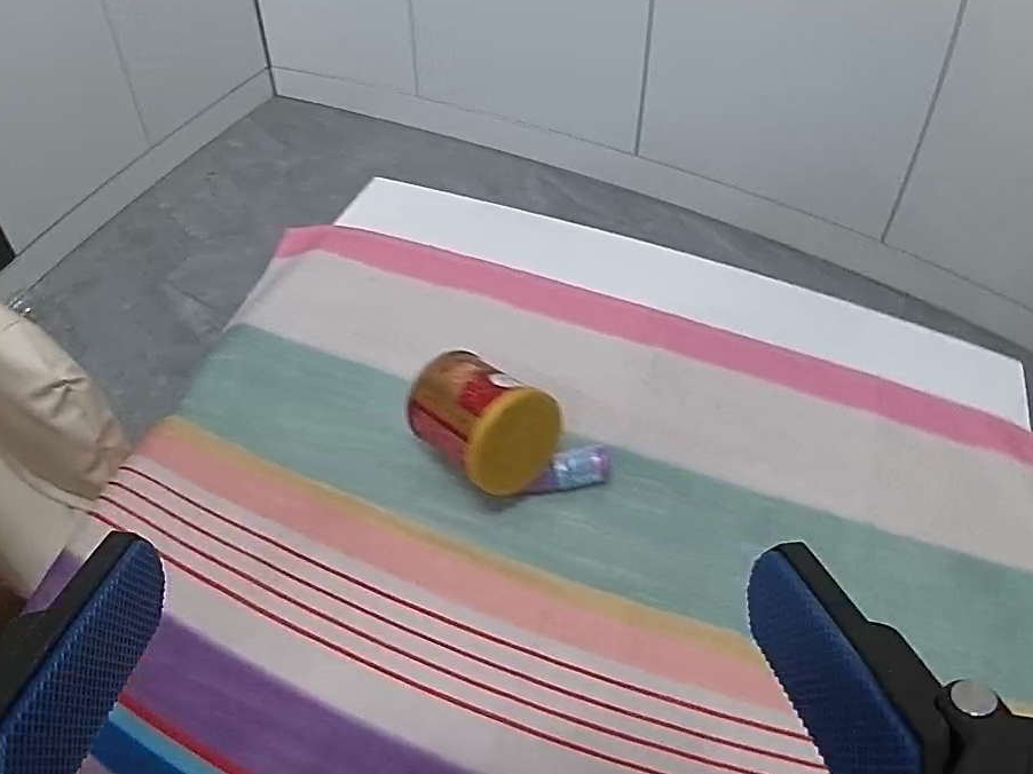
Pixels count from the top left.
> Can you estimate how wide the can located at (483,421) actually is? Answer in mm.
around 51 millimeters
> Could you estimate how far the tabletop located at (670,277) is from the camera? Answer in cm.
around 47.6 centimeters
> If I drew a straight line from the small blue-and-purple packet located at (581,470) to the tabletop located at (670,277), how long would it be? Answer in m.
around 0.181 meters
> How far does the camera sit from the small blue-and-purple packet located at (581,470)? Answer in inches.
around 14.2 inches
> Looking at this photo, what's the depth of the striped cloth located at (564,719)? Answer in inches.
around 11.4 inches
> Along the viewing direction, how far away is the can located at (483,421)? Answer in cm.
around 32.7 centimeters
